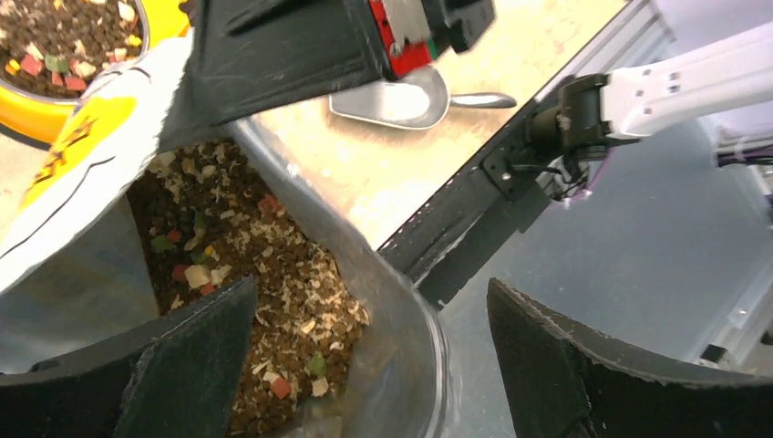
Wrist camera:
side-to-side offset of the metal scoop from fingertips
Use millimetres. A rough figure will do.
27 right
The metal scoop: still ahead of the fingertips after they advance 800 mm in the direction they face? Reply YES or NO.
NO
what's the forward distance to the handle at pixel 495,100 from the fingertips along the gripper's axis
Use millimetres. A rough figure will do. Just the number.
350
